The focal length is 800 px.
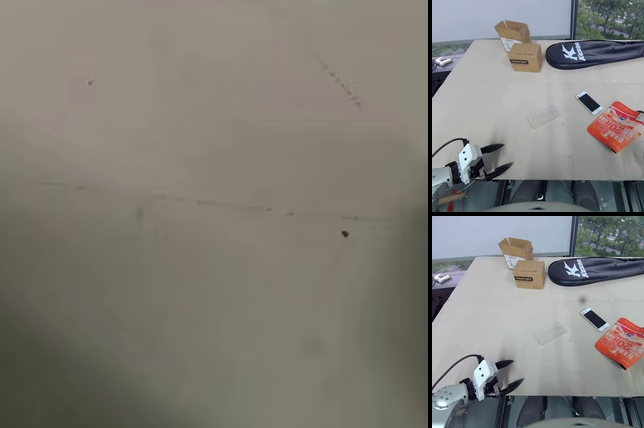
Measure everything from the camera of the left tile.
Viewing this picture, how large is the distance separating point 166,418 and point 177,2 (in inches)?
2.45

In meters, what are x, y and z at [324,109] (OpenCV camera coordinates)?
(0.016, -0.015, 0.116)

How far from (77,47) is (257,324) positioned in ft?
0.159

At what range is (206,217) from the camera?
10.7cm

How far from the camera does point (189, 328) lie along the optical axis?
0.101 meters

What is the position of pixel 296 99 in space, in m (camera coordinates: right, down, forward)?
(0.012, -0.017, 0.116)

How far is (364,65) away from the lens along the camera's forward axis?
11.9 cm

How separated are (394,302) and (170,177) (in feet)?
0.110

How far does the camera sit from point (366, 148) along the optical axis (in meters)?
0.114

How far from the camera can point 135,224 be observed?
0.346ft

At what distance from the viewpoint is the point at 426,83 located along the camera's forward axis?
11.9 cm

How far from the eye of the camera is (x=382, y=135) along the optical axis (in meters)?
0.115

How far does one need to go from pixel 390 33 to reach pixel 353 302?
4.4 cm

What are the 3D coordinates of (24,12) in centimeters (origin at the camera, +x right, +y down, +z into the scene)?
(-2.9, -3.1, 11.7)

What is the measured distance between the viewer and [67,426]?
94 mm

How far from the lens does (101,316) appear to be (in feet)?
0.328

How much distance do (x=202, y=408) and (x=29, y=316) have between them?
24 millimetres

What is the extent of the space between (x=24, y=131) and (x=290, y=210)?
0.125 feet
